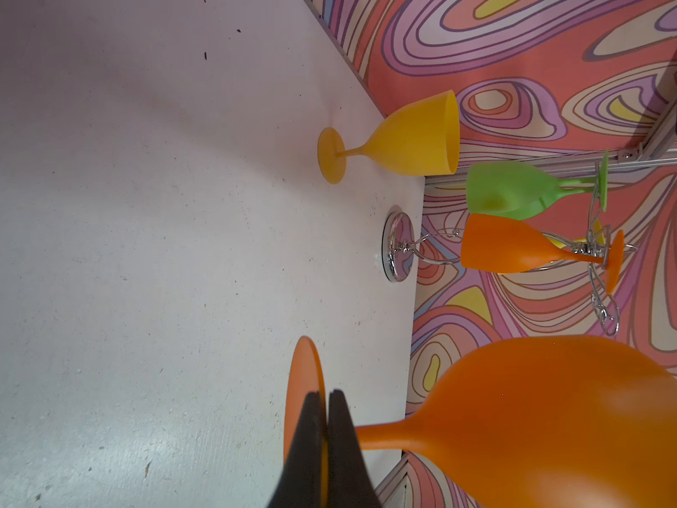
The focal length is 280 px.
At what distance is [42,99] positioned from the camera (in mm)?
156

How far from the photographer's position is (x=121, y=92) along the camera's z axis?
0.627 feet

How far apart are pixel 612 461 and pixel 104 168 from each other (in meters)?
0.302

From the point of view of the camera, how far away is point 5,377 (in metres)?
0.150

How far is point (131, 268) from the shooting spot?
0.202 meters

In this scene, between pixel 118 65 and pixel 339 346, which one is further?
pixel 339 346

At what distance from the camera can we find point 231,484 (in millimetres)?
290

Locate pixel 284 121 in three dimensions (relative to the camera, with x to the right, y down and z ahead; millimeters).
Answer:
(-66, -149, 336)

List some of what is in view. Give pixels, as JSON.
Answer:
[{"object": "wine glass", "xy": [567, 418]}]

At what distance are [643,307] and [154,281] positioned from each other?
2.831 ft

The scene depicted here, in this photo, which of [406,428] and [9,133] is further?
[9,133]

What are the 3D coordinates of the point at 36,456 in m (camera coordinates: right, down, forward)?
(-0.186, 0.116, 0.163)

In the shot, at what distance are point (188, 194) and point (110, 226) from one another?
0.210 feet

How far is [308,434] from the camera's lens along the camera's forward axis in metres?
0.074

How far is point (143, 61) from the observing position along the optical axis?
0.663 ft

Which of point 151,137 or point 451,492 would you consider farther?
point 451,492

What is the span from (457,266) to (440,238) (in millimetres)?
90

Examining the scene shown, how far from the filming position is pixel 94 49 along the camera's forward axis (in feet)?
0.579
